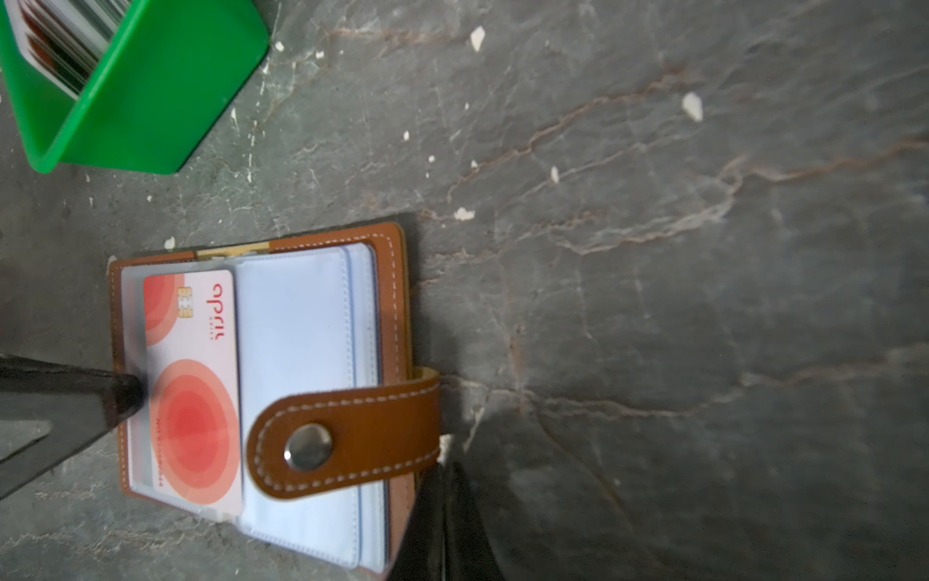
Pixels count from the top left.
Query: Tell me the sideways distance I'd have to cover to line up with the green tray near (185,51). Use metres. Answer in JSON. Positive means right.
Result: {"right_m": -0.085}
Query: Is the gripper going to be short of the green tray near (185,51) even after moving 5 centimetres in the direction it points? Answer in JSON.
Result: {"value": true}
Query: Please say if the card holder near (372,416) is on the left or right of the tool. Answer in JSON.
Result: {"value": "left"}
